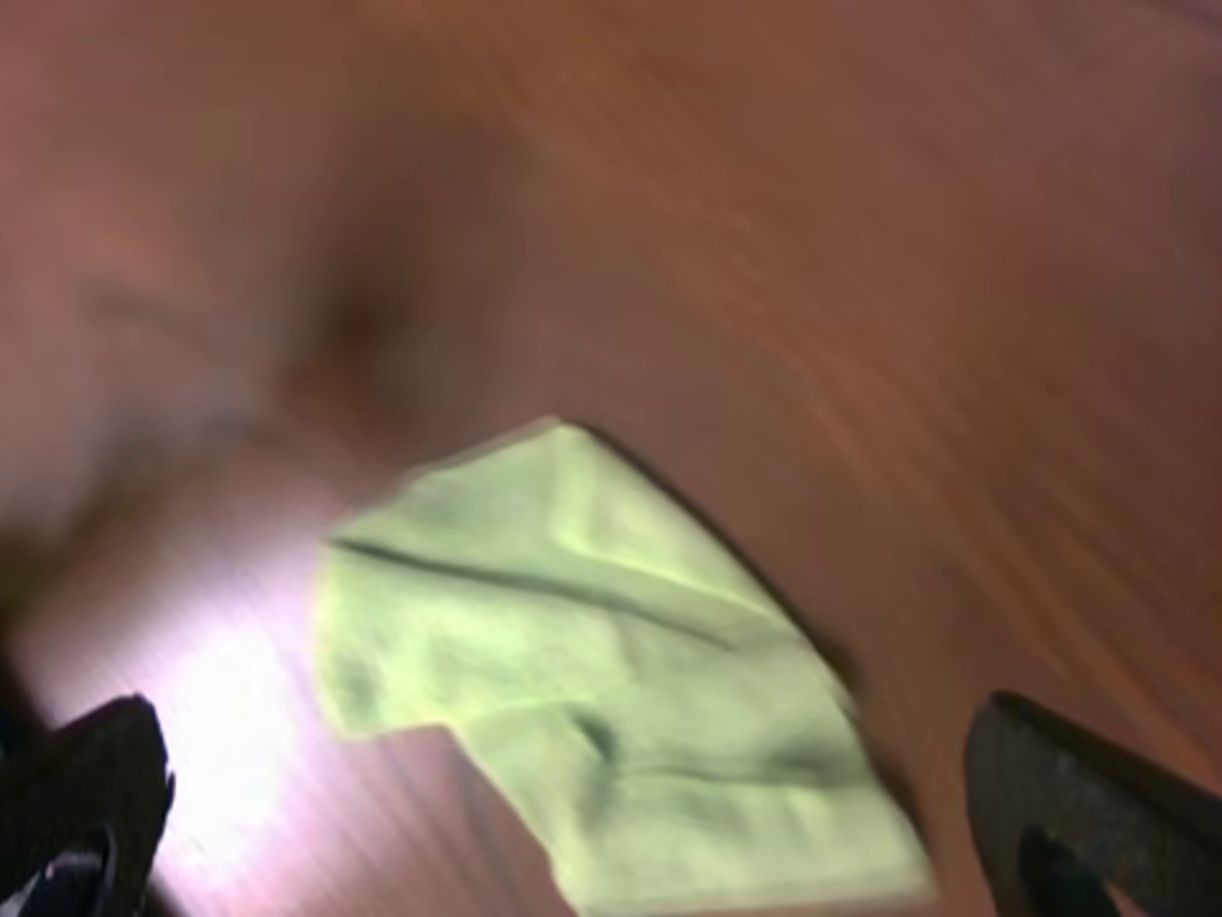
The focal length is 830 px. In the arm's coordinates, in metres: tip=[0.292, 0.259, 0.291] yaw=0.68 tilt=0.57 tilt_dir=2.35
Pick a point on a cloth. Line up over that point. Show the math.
Cloth: pixel (546, 622)
Going straight down, the gripper lands at: (597, 621)
Error right in the picture ≈ -0.023 m
Error up in the picture ≈ 0.000 m
Picture right, in the arm's axes = (cos(yaw), sin(yaw)) = (cos(0.68), sin(0.68)) = (0.778, 0.629)
Picture up, in the arm's axes = (-sin(yaw), cos(yaw)) = (-0.629, 0.778)
Move = error right × picture right + error up × picture up = -0.023 × (0.778, 0.629) + 0.000 × (-0.629, 0.778) = (-0.018, -0.014) m
Target = tip + move = (0.292, 0.259) + (-0.018, -0.014) = (0.274, 0.245) m
Length of the move = √((-0.018)² + (-0.014)²) = 0.023 m
Lined up already (within 0.02 m)? 0.023 ≥ 0.02, so no
